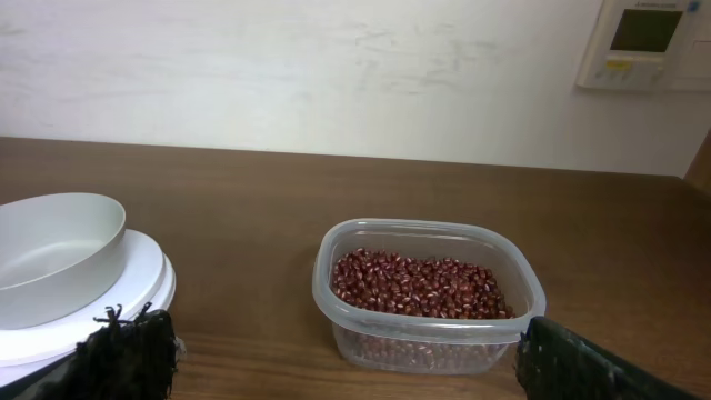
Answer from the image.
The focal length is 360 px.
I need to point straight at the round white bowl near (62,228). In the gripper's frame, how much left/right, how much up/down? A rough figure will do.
Left: 10 inches, then down: 3 inches.

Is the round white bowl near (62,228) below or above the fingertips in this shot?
Above.

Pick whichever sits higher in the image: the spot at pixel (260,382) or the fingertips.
The fingertips.

